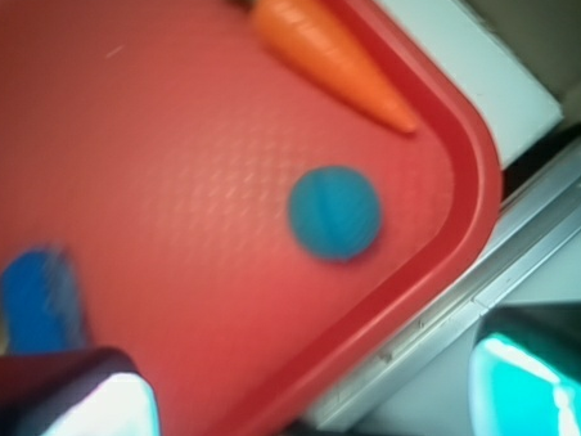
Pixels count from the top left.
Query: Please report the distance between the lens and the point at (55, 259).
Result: 21.3cm
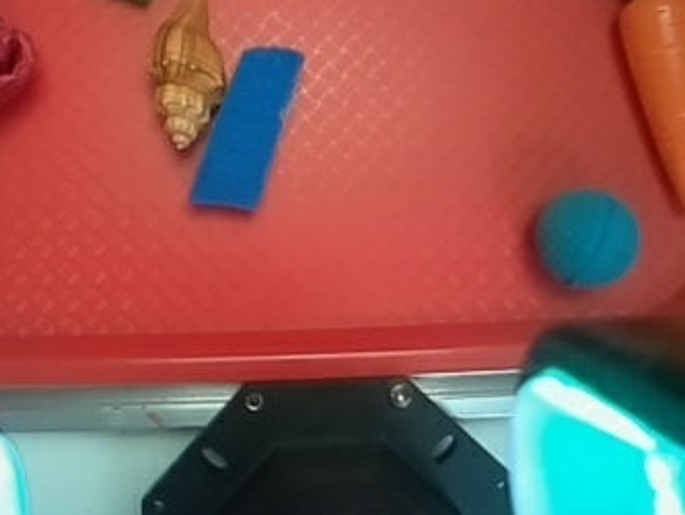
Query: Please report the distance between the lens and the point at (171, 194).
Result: 29.0cm
